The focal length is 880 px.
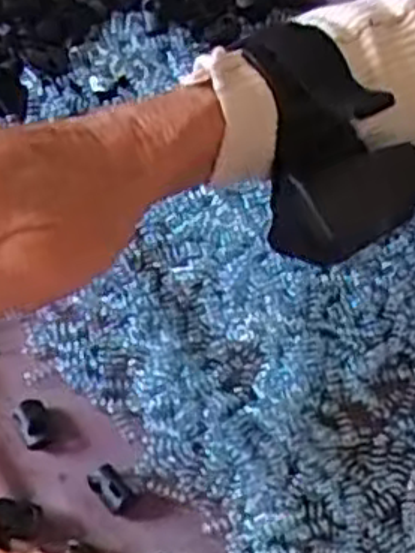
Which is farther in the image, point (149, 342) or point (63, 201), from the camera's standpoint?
point (149, 342)

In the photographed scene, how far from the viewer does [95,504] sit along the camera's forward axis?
370 mm

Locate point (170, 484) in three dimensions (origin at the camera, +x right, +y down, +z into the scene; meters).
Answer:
(-0.015, 0.086, 0.373)

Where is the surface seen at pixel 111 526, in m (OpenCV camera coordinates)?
(-0.038, 0.101, 0.365)

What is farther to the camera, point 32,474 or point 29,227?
point 32,474

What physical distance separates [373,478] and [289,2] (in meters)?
0.284

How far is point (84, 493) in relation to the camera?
375 millimetres

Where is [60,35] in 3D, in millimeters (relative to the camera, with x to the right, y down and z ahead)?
(-77, -128, 472)

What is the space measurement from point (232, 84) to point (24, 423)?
0.170 meters

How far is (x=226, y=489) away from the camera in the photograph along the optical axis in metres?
0.367

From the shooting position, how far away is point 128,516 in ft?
1.207

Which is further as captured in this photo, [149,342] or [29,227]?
[149,342]

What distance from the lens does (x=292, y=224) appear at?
1.069ft

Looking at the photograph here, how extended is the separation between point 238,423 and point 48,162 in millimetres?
157

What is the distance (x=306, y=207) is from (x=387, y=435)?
0.386 feet

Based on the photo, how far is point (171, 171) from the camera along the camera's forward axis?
0.986ft

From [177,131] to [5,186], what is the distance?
0.068m

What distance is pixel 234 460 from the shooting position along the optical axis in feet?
1.212

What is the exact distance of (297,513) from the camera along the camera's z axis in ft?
1.175

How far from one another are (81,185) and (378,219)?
12.0 centimetres

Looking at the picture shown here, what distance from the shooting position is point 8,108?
1.534ft
